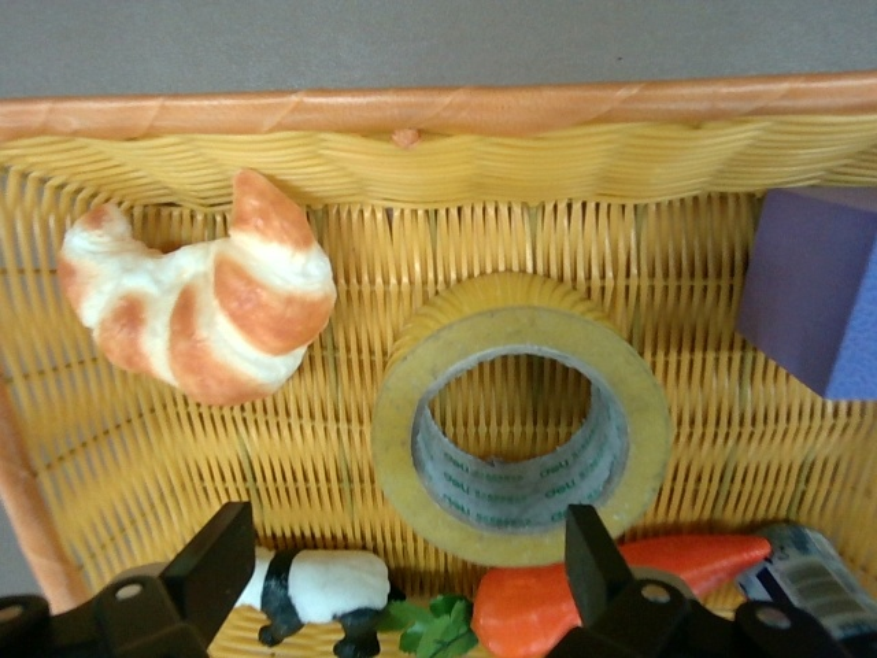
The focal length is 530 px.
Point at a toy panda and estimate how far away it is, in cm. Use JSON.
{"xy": [315, 590], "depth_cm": 24.8}
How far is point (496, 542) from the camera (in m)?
0.215
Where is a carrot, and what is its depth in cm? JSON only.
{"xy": [528, 610], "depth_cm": 24.7}
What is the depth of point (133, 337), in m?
0.192
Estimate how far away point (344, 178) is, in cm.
19.4
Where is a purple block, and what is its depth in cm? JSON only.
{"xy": [818, 288], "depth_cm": 17.4}
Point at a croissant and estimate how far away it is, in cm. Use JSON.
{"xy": [206, 309], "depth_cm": 18.6}
